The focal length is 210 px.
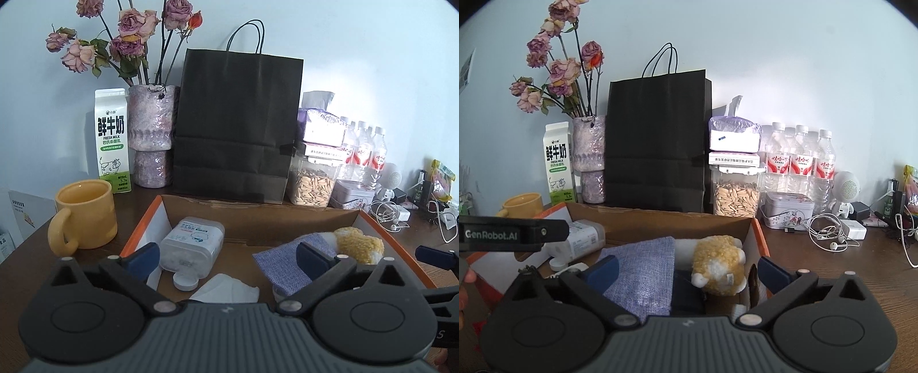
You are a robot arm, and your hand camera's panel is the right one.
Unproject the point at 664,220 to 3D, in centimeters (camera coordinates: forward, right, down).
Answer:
(31.8, -3.7, 2.1)

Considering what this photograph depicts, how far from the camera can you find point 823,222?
1.362 ft

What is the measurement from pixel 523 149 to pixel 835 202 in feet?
3.852

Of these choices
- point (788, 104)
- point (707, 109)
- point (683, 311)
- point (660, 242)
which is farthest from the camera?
point (788, 104)

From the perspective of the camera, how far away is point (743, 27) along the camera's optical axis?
1.321 ft

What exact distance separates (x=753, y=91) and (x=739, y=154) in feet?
0.691

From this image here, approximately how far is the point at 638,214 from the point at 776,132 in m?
0.374

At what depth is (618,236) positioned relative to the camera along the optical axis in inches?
13.39

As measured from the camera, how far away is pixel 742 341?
0.047 meters

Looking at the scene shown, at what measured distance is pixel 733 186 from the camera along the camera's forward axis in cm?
44.2

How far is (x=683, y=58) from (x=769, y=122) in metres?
0.286

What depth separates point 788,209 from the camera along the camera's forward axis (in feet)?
1.344

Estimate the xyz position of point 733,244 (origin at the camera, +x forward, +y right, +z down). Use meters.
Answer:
(0.246, 0.052, 0.044)

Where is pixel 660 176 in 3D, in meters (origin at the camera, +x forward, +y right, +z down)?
(0.480, -0.065, -0.070)

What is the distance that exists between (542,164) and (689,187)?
2.167 feet

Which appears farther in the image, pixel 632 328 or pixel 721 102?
pixel 721 102

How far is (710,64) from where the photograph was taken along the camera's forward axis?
1.520ft

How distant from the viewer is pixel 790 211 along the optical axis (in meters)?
0.410

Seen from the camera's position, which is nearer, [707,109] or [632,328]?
[632,328]

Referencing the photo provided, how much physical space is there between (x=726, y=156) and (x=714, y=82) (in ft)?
0.778

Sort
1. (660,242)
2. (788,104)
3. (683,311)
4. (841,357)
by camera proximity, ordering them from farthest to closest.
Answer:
(788,104), (660,242), (683,311), (841,357)

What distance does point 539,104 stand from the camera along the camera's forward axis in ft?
1.370

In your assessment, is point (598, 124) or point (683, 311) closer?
point (683, 311)
